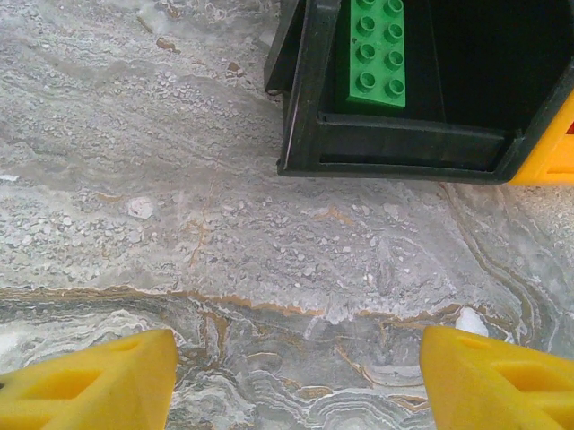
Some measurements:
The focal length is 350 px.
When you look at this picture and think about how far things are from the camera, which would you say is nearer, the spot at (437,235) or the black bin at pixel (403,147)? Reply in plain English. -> the black bin at pixel (403,147)
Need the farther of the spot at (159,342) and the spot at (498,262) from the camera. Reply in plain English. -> The spot at (498,262), it's more distant.
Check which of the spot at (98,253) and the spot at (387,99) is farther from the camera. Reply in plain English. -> It would be the spot at (387,99).
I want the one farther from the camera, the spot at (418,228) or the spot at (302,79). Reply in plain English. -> the spot at (418,228)
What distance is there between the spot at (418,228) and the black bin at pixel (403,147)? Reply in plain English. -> They're about 57mm apart.
